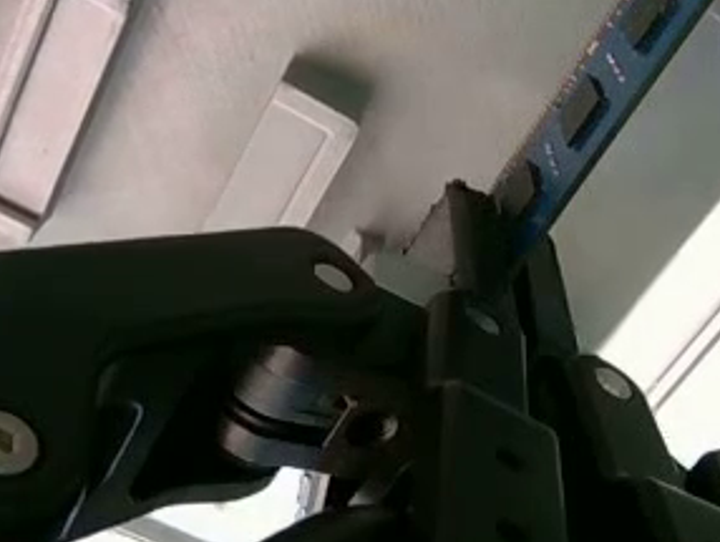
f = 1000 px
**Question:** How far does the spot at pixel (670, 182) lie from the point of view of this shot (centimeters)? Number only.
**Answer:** 20.6

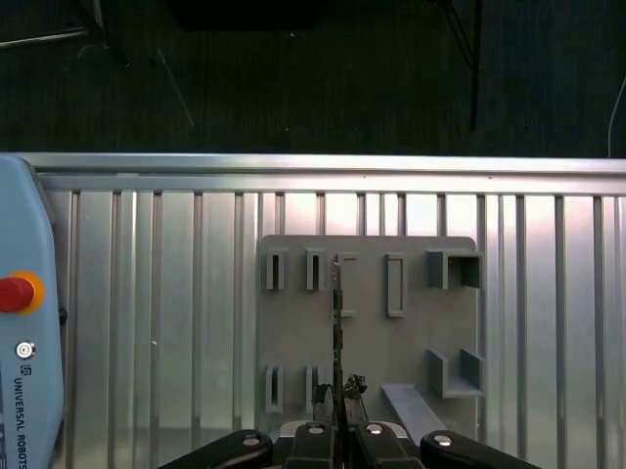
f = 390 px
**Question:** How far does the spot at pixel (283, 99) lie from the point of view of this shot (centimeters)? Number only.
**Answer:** 121.1

